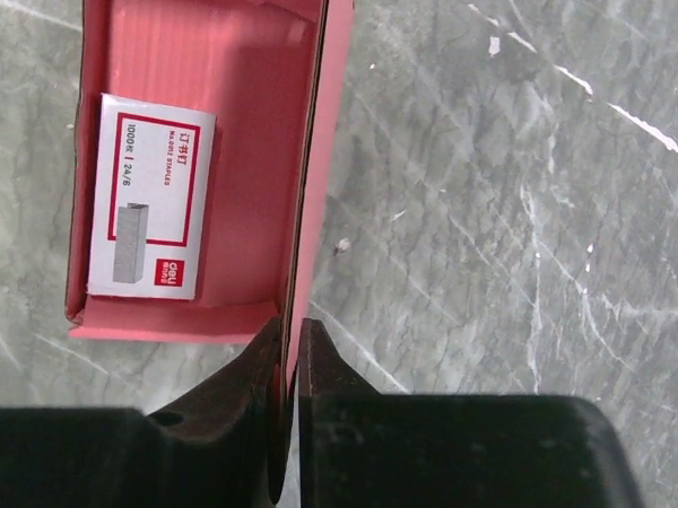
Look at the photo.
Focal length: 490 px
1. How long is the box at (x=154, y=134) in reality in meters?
0.066
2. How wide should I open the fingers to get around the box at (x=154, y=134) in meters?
0.036
